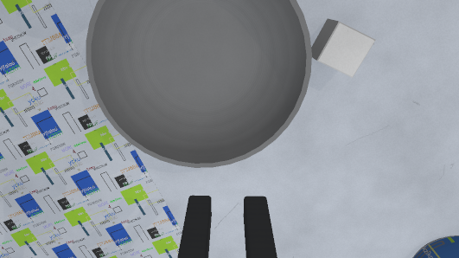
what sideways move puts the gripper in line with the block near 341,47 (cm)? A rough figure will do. right: 6
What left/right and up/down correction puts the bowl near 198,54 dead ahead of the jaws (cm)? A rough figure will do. left: 2, up: 4
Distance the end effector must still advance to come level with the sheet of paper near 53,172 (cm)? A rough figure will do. 11
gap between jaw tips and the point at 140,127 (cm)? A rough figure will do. 10
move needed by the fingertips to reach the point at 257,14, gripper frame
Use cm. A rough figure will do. right: 2, up: 6, forward: 10
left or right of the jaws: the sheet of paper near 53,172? left
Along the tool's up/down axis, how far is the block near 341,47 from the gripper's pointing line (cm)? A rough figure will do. up: 5
